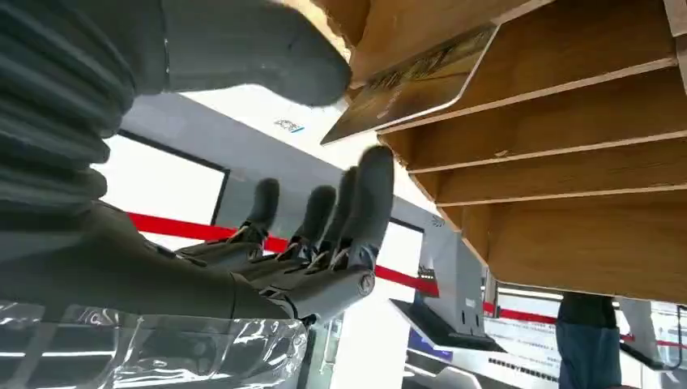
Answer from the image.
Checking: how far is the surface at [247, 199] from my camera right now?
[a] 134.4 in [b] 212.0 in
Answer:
[a]
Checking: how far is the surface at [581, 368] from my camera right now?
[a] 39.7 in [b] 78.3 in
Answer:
[b]
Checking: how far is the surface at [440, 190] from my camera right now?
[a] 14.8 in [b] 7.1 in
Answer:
[b]
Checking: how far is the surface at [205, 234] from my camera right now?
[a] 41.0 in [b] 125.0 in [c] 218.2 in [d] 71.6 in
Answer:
[a]
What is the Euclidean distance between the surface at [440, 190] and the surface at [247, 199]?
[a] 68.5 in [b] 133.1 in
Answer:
[b]
